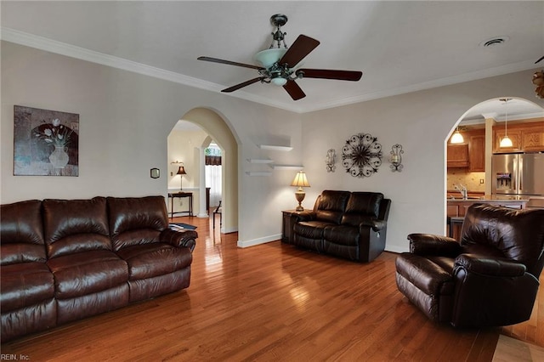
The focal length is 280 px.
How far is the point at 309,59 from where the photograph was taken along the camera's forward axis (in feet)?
11.7

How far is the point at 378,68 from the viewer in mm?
3900

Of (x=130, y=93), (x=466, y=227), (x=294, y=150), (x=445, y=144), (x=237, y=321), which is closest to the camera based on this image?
(x=237, y=321)

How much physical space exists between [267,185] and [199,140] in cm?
414

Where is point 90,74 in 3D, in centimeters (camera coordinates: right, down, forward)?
(-224, -132, 343)

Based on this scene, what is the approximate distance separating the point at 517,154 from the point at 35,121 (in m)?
8.64

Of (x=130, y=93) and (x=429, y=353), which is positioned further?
(x=130, y=93)

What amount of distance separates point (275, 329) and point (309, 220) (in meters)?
2.88

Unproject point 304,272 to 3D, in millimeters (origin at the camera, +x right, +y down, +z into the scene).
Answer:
(455, 1270, 3863)

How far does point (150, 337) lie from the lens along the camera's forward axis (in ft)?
7.61

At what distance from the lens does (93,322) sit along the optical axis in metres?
2.56

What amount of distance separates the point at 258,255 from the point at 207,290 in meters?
1.51

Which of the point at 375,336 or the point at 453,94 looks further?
the point at 453,94

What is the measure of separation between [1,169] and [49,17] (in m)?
1.61

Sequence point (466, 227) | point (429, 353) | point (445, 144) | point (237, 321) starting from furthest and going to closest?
point (445, 144)
point (466, 227)
point (237, 321)
point (429, 353)

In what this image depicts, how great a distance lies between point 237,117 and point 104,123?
7.07 ft

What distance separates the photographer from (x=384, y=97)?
5.01 metres

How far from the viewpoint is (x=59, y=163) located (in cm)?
322

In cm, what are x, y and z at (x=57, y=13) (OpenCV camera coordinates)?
(-201, -157, 260)

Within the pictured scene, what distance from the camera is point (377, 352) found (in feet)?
6.97

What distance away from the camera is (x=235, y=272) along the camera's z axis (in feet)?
12.7

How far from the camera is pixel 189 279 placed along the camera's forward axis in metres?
3.23

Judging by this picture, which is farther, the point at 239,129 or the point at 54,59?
the point at 239,129
